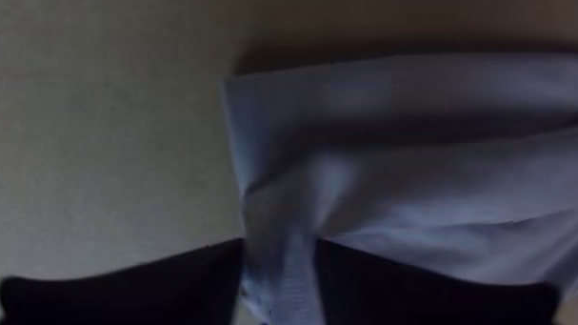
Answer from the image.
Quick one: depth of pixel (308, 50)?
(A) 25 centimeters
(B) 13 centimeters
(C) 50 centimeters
B
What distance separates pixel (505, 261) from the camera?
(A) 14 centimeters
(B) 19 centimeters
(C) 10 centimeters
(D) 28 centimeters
A
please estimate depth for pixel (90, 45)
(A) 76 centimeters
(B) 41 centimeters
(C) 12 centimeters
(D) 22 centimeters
C
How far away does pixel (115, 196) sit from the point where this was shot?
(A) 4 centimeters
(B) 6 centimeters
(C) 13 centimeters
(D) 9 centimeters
C
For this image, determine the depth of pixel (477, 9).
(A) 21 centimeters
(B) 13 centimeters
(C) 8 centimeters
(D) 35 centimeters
B
